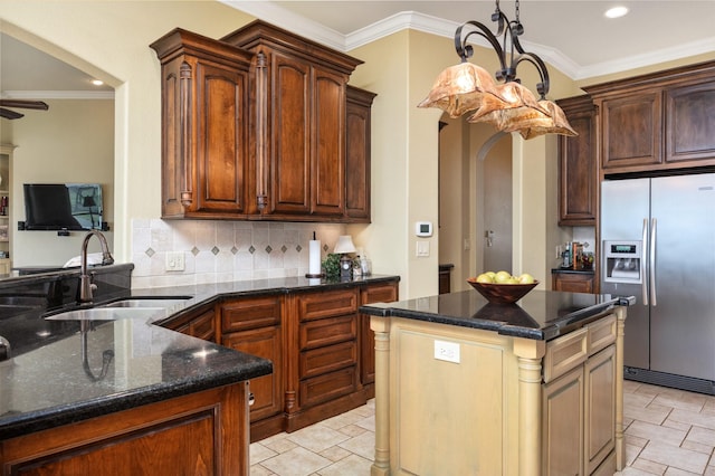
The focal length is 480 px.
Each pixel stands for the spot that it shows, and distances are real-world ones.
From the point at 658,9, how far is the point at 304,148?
10.0ft

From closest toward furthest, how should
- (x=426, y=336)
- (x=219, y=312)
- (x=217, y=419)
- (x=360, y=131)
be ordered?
1. (x=217, y=419)
2. (x=426, y=336)
3. (x=219, y=312)
4. (x=360, y=131)

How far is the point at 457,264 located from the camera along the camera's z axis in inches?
225

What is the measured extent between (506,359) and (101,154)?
18.6 ft

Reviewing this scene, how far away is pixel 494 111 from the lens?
221 cm

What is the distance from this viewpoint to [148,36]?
3.06 meters

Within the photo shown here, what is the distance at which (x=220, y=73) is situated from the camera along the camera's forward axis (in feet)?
9.91

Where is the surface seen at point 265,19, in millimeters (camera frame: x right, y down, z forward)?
(-714, -1693, 3686)

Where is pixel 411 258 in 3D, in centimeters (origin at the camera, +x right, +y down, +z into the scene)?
(44, 17, 385)

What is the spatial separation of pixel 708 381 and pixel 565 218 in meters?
1.87

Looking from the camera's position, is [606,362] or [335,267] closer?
[606,362]

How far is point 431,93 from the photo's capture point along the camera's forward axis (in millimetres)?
1994

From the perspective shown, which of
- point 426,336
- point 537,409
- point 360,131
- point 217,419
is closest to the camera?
point 217,419

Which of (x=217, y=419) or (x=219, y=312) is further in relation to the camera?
(x=219, y=312)

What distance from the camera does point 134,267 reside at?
2969mm

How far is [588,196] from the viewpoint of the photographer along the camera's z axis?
4.77 meters

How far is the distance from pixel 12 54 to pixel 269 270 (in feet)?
10.6

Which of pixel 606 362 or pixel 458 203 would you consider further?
pixel 458 203

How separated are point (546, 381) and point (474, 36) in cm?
338

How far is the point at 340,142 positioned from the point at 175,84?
1232 millimetres

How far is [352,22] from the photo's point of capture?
3.99 meters

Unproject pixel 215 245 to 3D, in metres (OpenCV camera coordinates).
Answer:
(-1.01, 0.05, 3.38)

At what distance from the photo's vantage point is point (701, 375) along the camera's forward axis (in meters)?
3.81
